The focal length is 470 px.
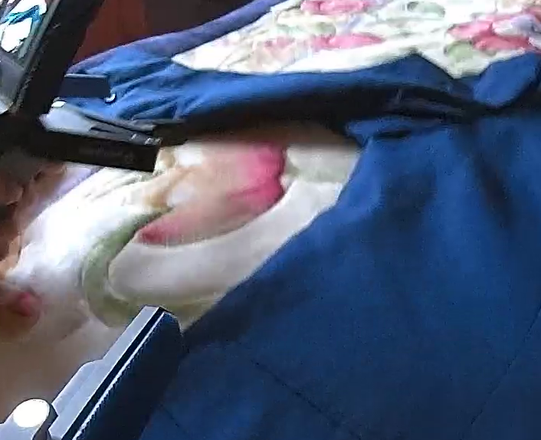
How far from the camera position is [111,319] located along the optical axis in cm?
25.8

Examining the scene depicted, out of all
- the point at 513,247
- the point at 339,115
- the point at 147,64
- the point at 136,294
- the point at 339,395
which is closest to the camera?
the point at 339,395

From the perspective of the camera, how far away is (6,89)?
23.7 cm

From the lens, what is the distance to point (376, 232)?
248 mm

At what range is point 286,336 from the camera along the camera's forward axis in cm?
20.4

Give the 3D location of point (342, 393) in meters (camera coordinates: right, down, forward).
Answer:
(0.026, 0.070, 0.179)

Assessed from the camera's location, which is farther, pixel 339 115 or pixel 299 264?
pixel 339 115

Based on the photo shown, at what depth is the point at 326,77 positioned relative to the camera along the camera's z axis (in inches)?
14.14

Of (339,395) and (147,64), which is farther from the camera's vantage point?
(147,64)

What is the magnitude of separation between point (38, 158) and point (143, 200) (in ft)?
0.323

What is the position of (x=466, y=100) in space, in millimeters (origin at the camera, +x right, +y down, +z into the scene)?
(142, -88, 319)

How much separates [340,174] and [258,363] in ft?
0.546

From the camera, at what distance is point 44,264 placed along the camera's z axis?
1.018ft

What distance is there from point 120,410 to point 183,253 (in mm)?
201

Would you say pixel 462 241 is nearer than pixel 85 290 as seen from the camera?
Yes

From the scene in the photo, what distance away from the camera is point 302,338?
20.2 centimetres

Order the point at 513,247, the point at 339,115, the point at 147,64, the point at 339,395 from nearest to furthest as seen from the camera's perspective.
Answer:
the point at 339,395 → the point at 513,247 → the point at 339,115 → the point at 147,64

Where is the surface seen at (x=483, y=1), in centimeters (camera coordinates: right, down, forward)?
(31.2, -33.3, 60.9)

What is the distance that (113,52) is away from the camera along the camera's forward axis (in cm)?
60.5

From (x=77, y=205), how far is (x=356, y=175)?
223 millimetres

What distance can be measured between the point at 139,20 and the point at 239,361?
1114 mm

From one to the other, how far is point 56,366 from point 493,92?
35.8cm

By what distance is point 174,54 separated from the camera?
0.603 meters
